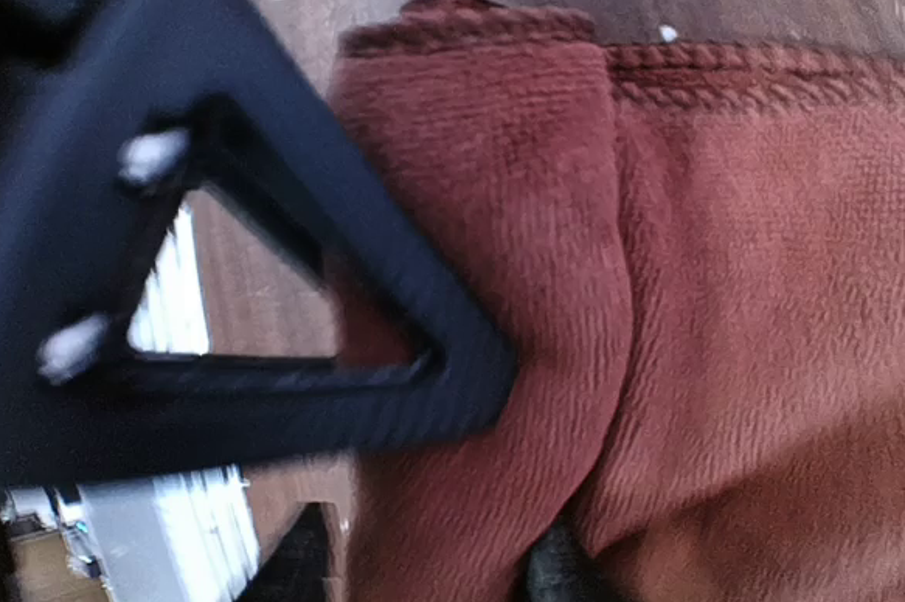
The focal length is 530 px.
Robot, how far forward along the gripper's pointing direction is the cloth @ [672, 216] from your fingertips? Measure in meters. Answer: roughly 0.010 m
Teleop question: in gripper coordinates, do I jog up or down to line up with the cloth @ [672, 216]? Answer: up
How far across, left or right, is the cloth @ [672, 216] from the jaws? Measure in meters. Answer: 0.039 m right
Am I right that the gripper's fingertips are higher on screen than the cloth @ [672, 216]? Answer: no
